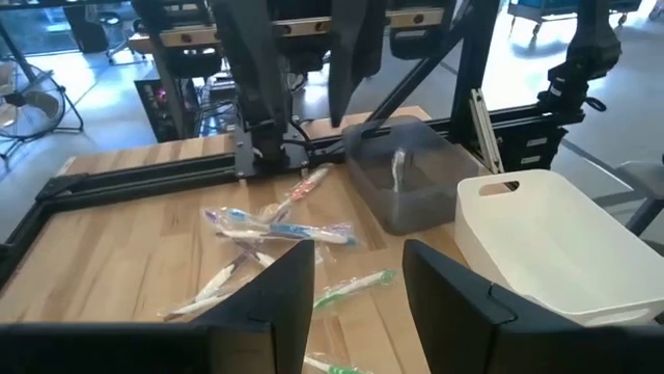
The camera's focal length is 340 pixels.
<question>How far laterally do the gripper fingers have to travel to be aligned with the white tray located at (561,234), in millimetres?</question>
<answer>Probably 271 mm to the right.</answer>
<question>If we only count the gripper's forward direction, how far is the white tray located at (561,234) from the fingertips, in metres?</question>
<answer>Looks like 0.27 m.</answer>
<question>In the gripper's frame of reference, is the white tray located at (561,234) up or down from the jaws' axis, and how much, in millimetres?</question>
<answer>It's 137 mm down.</answer>
